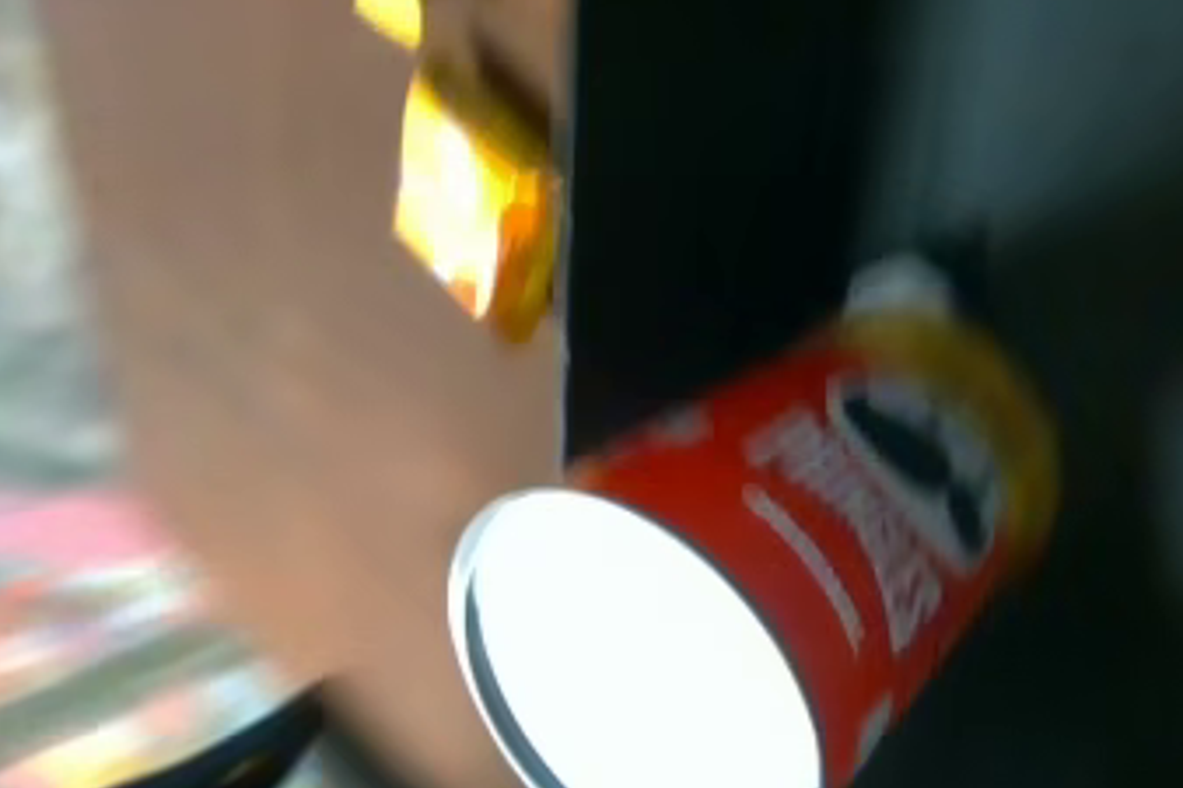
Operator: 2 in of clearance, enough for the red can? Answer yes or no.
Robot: no
